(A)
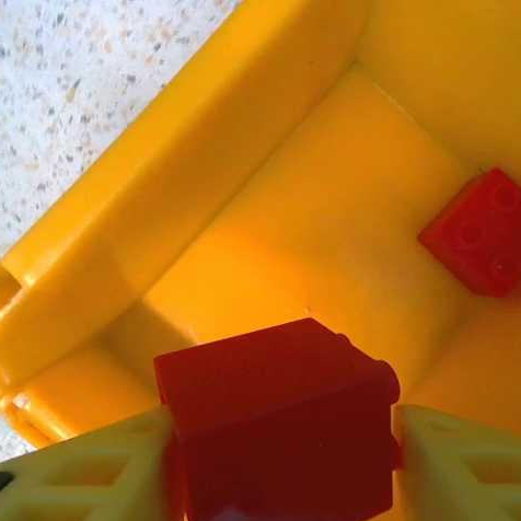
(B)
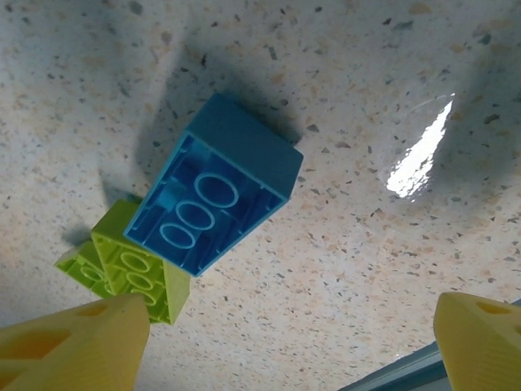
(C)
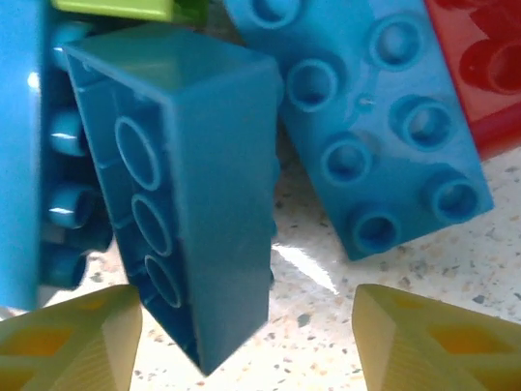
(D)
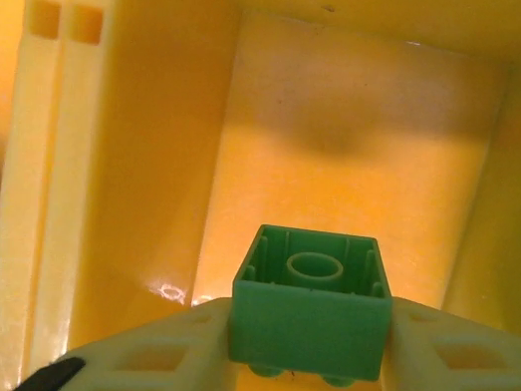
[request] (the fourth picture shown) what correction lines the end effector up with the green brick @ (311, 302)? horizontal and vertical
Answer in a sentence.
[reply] For a straight-on approach to the green brick @ (311, 302), shift the end effector 0.0 cm to the right and 1.4 cm up.
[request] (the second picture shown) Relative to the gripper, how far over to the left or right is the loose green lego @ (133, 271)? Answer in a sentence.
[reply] The arm's lateral step to align the jaws with the loose green lego @ (133, 271) is 6.8 cm to the left.
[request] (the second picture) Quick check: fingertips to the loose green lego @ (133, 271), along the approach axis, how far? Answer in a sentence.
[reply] Along the gripper's pointing direction, the loose green lego @ (133, 271) lies ahead of the fingertips by 4.9 cm.
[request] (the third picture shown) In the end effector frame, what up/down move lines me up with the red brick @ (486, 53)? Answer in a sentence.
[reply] The gripper's vertical error to the red brick @ (486, 53), expressed in its own frame, is 6.0 cm up.
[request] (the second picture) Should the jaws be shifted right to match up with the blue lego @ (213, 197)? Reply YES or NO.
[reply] NO
